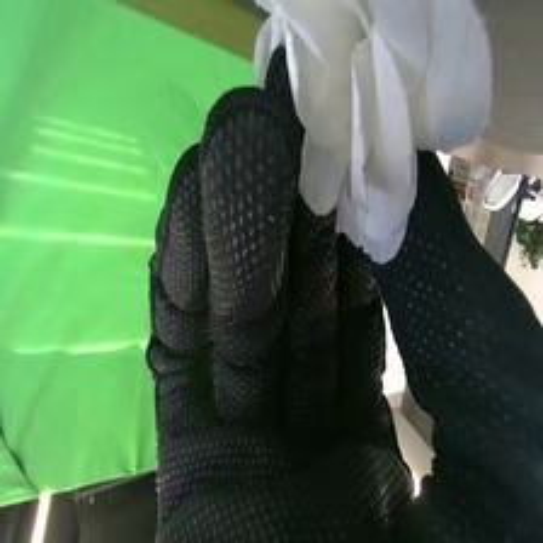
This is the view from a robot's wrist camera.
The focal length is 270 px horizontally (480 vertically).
**Can you tell how far the spot at pixel (112,180) is from the camera? Tell me briefly.**
Approximately 96.6 centimetres.

**Can you tell how far the spot at pixel (35,149) is from the camera? Tell me briefly.**
Approximately 85.6 centimetres.

**Can you tell how far the spot at pixel (136,263) is from the camera? Tell me briefly.**
Approximately 105.8 centimetres.

**Can you tell how far the spot at pixel (44,355) is from the camera? Tell me briefly.**
Approximately 94.6 centimetres.

**Can you tell how far the spot at pixel (168,139) is from the camera? Tell me briefly.**
Approximately 102.8 centimetres.

**Can you tell how far the spot at pixel (15,178) is from the camera? Tell me briefly.**
Approximately 84.6 centimetres.

**Camera-to-spot at pixel (132,505) range? Tell me briefly.**
210.8 centimetres.

